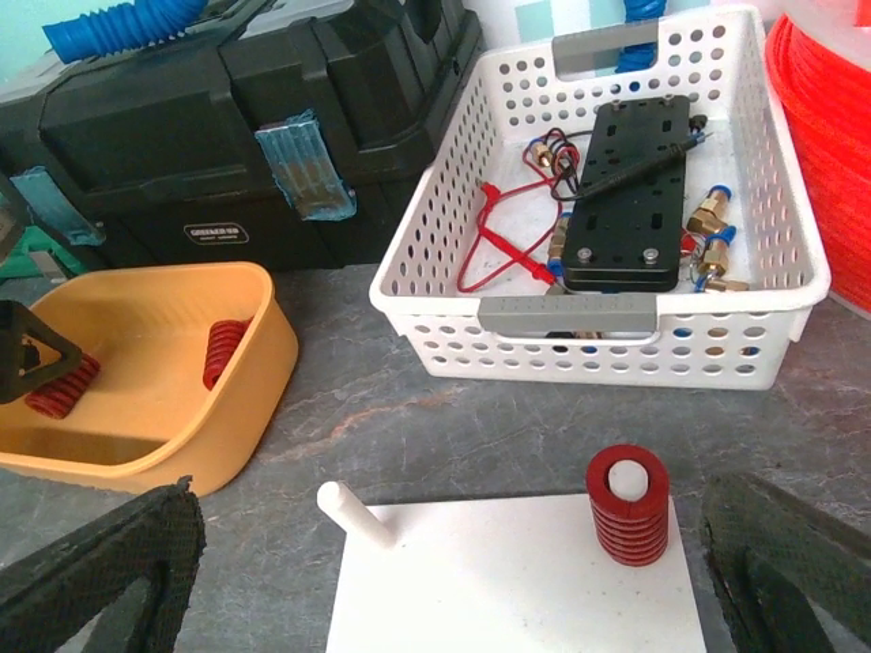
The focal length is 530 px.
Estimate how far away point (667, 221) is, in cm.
32.6
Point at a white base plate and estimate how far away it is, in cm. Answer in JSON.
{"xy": [497, 574], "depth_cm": 23.6}
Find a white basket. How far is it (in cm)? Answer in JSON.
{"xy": [715, 340], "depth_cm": 24.1}
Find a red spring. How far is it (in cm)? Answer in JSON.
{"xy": [56, 400], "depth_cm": 40.6}
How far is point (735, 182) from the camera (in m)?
0.36
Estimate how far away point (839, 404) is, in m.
0.25
